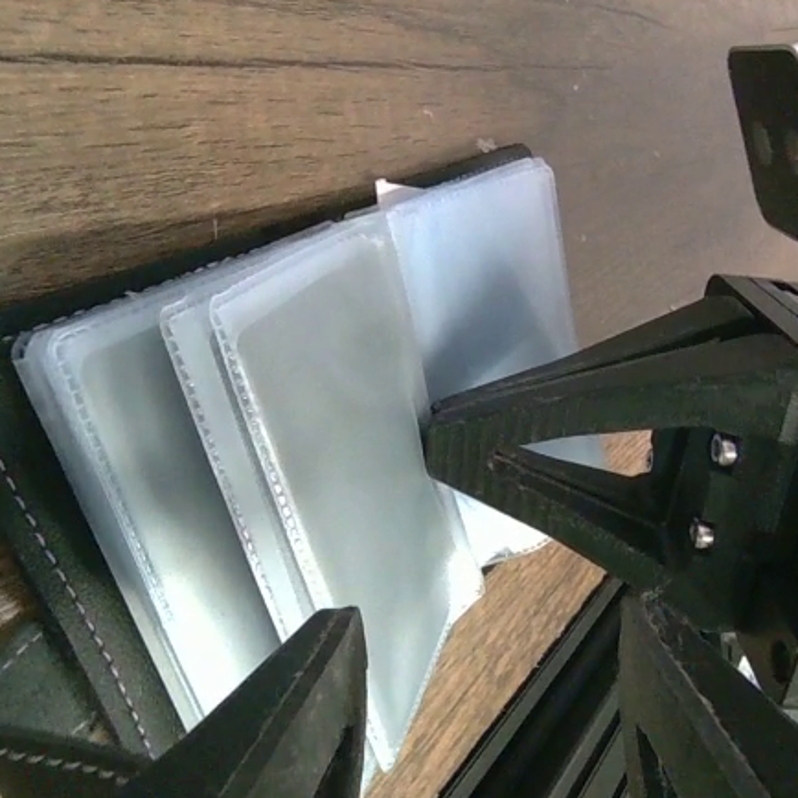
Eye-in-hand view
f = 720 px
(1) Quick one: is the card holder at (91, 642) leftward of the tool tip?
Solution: yes
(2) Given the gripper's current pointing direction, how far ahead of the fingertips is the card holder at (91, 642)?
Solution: 0.4 in
